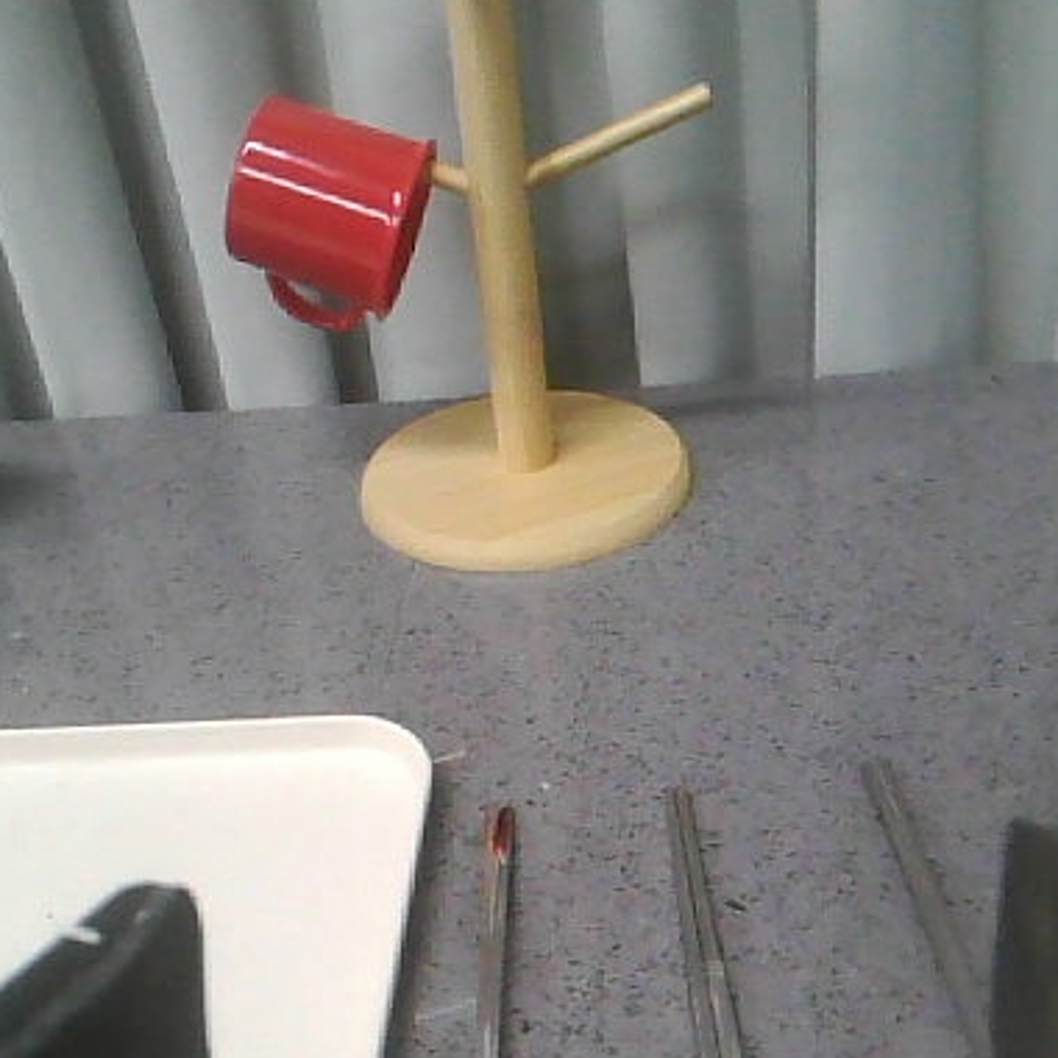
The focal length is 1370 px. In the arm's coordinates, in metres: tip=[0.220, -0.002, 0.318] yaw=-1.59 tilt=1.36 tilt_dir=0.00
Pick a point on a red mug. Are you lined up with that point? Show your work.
Red mug: at (327, 199)
Where the gripper would land, going straight down: below the image
Error right in the image ≈ -0.104 m
Error up in the image ≈ 0.433 m
Image right, in the arm's axes = (cos(yaw), sin(yaw)) = (cos(-1.59), sin(-1.59)) = (-0.019, -1.000)
Image up, in the arm's axes = (-sin(yaw), cos(yaw)) = (1.000, -0.019)
Move = error right · image right + error up · image up = -0.104 · (-0.019, -1.000) + 0.433 · (1.000, -0.019) = (0.435, 0.096) m
Goal = tip + move = (0.220, -0.002) + (0.435, 0.096) = (0.655, 0.094) m
Length of the move = √(0.435² + 0.096²) = 0.445 m
Lined up (within 0.02 m)? 0.445 ≥ 0.02, so no
